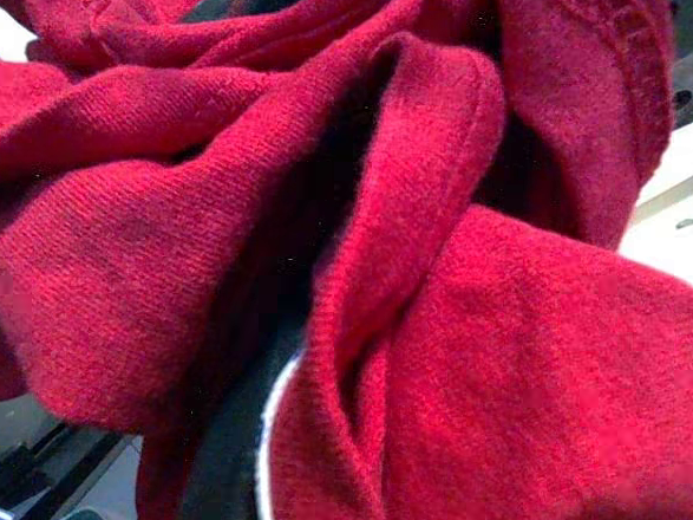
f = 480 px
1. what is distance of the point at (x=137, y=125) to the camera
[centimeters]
I'd estimate 6.2 centimeters.
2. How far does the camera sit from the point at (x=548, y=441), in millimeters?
The camera is 54 millimeters from the point at (x=548, y=441).
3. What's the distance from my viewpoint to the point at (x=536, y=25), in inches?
Roughly 2.5 inches.
